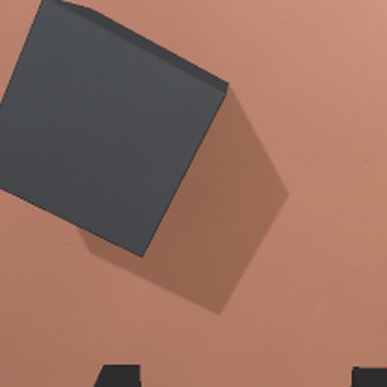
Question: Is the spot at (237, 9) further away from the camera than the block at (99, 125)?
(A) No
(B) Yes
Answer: B

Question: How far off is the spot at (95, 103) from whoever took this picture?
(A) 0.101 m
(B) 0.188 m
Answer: B

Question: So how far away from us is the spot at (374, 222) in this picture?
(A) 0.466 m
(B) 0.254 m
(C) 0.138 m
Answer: B

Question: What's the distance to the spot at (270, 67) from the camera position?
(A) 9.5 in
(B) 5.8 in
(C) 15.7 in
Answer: A

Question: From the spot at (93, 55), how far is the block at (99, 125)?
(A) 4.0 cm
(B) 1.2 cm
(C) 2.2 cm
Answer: C

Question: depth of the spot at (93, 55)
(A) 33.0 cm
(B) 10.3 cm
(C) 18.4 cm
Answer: C

